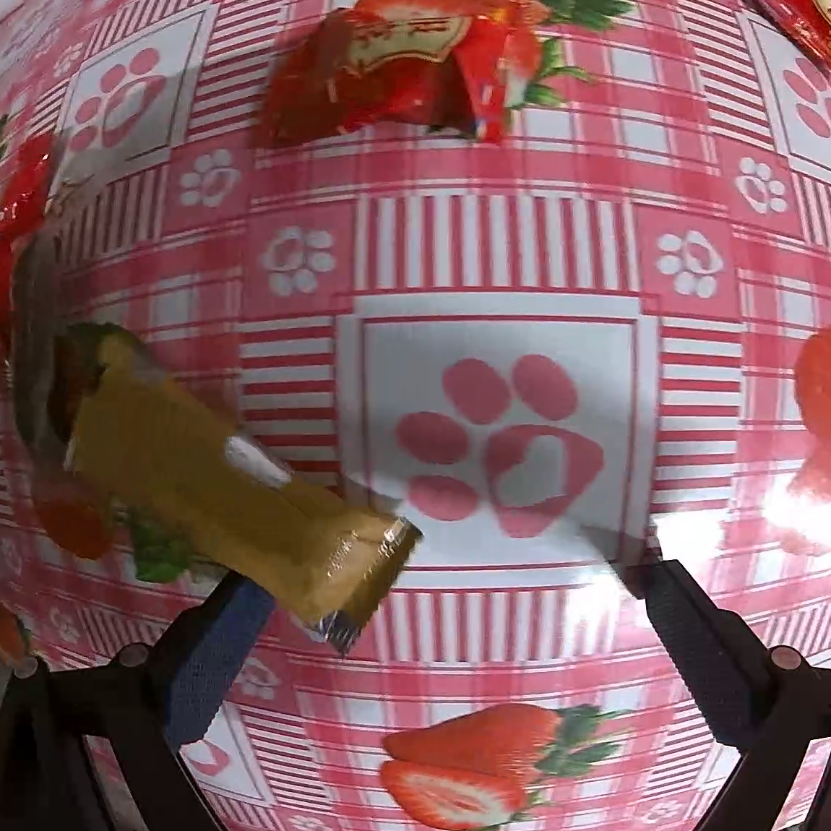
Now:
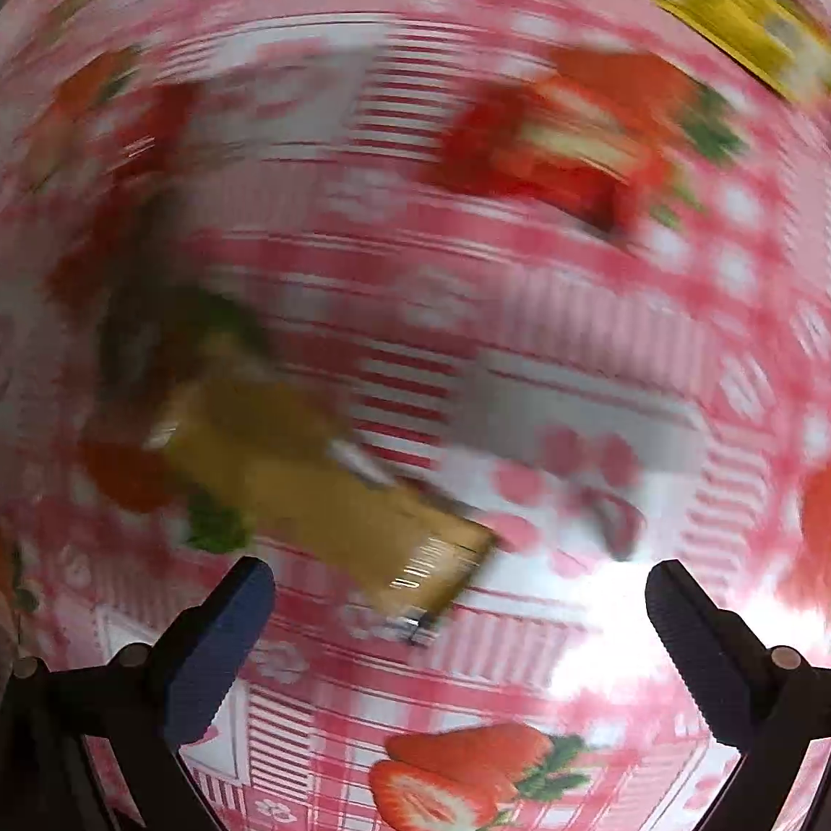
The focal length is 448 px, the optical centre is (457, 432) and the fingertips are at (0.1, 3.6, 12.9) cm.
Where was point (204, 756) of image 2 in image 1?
[227, 784]
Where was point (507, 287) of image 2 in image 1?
[371, 224]
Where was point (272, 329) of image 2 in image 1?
[150, 342]
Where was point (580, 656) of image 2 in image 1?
[565, 619]
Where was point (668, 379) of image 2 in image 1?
[589, 276]
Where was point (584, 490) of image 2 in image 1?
[514, 430]
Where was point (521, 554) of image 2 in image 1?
[460, 520]
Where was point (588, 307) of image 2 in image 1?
[469, 220]
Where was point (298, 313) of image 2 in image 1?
[171, 319]
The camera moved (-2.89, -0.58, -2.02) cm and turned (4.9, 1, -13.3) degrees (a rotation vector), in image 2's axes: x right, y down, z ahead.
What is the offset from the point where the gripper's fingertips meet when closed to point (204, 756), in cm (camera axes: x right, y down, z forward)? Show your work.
Same point in image 1: (227, 784)
Lens distortion: too large to triangulate
Depth: about 15.5 cm
Right of the camera: about -12.9 cm
Down from the camera: about 16.5 cm
From the fingertips = (right, down, depth) - fingertips = (-12.9, 16.5, 15.5) - (0.1, 3.6, 12.9) = (-13.0, 12.9, 2.6) cm
Between the fingers? no
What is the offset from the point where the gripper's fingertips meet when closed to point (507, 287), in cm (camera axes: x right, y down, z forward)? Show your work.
Same point in image 1: (371, 224)
Lens distortion: large, but it mostly cancels out here
With the camera's turn undone = (371, 224) rotated by (-4.9, -1, 13.3) degrees = (410, 254)
Shift in x = 410 - 507 = -97 px
Pixels from centre = 410 - 457 = -47 px
Depth = (focal length * move right - pixels from centre * move ahead) / shift = (448 * (-2.89) - (-47) * (-2.02)) / (-97) = (-1294.72 - 94.94) / (-97) = -1389.66 / (-97) = 14.3 cm
Right of the camera: about 1.7 cm
Down from the camera: about -4.8 cm
From the fingertips = (right, down, depth) - fingertips = (1.7, -4.8, 14.3) - (0.1, 3.6, 12.9) = (1.6, -8.4, 1.4) cm
Between the fingers? no
